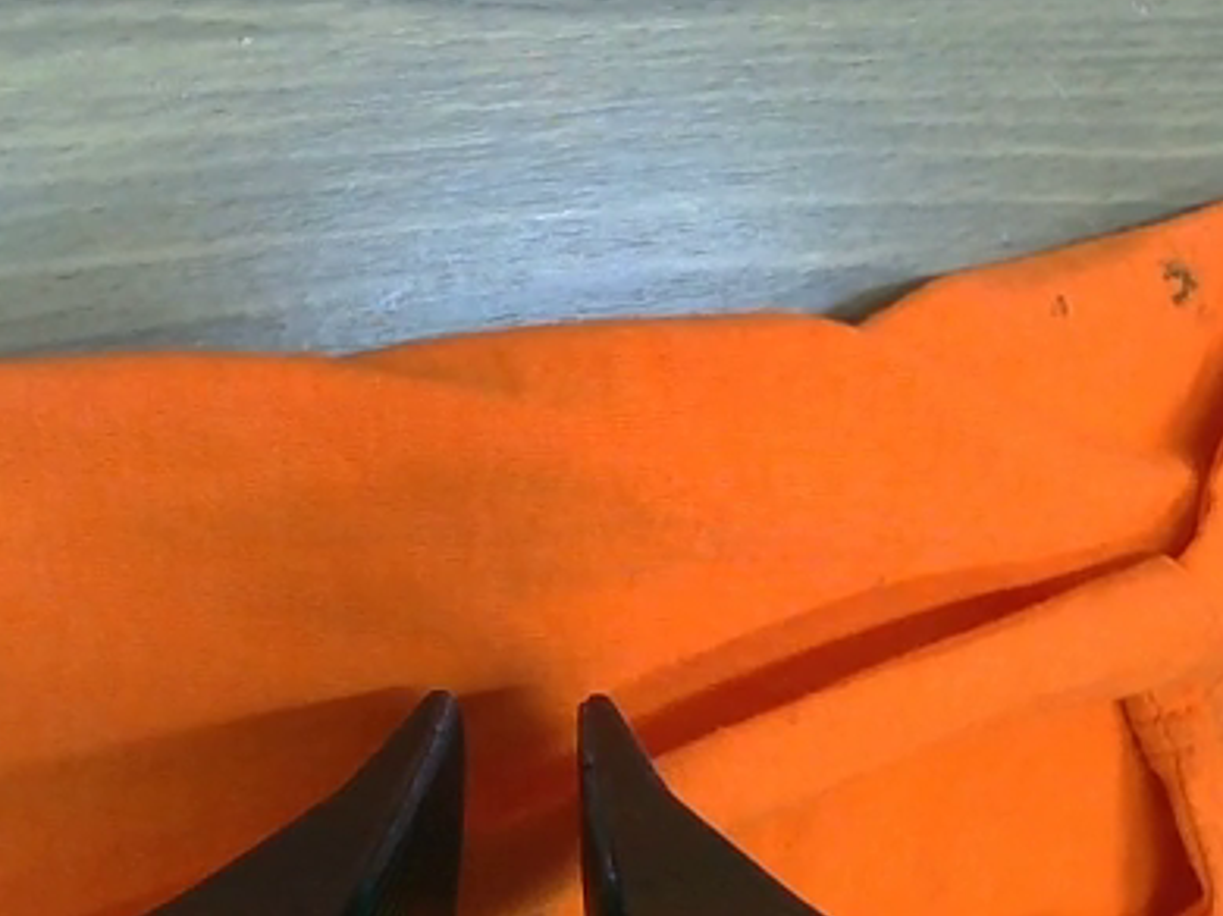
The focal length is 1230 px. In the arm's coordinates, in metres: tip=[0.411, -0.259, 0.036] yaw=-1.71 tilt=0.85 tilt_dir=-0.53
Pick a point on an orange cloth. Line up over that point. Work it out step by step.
Orange cloth: at (1105, 585)
Going straight down, the gripper lands at: (488, 706)
Offset right in the image ≈ 0.095 m
Offset up in the image ≈ 0.011 m
Image right, in the arm's axes = (cos(yaw), sin(yaw)) = (cos(-1.71), sin(-1.71)) = (-0.139, -0.990)
Image up, in the arm's axes = (-sin(yaw), cos(yaw)) = (0.990, -0.139)
Move = offset right × image right + offset up × image up = 0.095 × (-0.139, -0.990) + 0.011 × (0.990, -0.139) = (-0.002, -0.096) m
New position = tip + move = (0.411, -0.259) + (-0.002, -0.096) = (0.409, -0.355) m
Length of the move = √((-0.002)² + (-0.096)²) = 0.096 m
Already lined up (within 0.02 m)? 0.096 ≥ 0.02, so no
